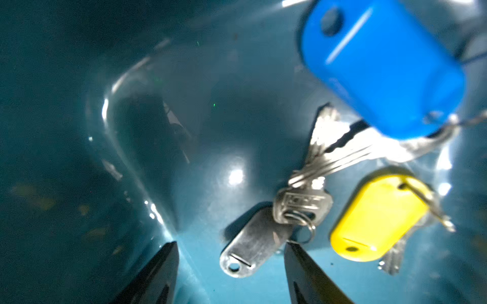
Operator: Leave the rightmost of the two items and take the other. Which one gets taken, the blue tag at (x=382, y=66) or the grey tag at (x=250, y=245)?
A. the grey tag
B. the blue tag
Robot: A
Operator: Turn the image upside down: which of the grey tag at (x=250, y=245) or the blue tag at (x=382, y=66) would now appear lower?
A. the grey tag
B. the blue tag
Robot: B
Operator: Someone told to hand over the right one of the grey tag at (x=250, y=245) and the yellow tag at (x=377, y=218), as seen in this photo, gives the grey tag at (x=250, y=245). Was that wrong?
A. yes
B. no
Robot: A
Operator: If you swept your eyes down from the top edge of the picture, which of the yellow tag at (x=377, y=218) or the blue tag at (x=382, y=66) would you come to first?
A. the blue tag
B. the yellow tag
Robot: A
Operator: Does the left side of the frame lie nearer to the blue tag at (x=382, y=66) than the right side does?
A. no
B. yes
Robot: A
